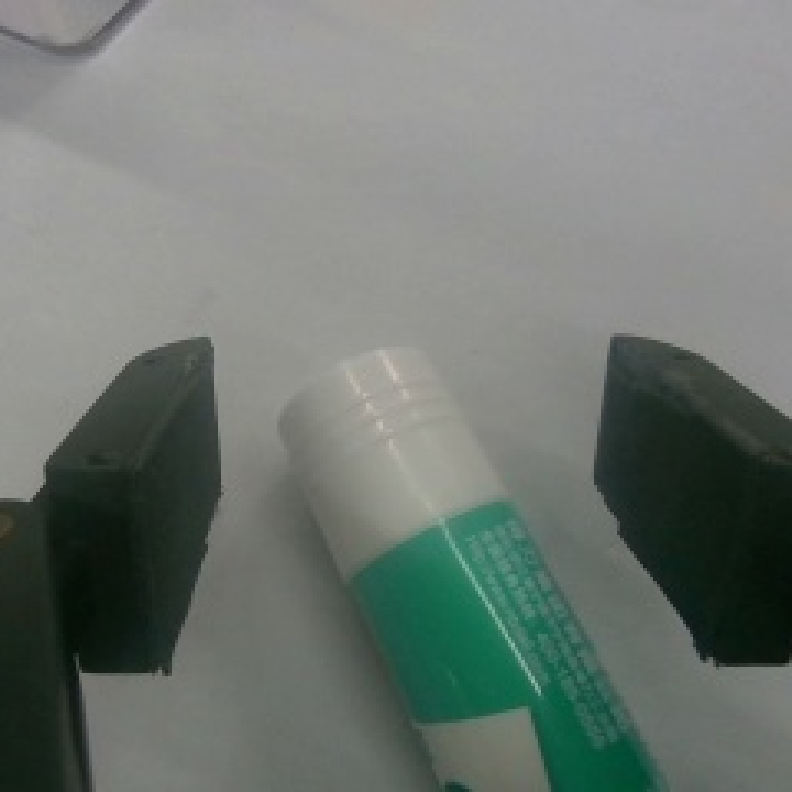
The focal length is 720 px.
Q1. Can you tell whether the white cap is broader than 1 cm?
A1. Yes

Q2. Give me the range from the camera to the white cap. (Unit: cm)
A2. 9.5 cm

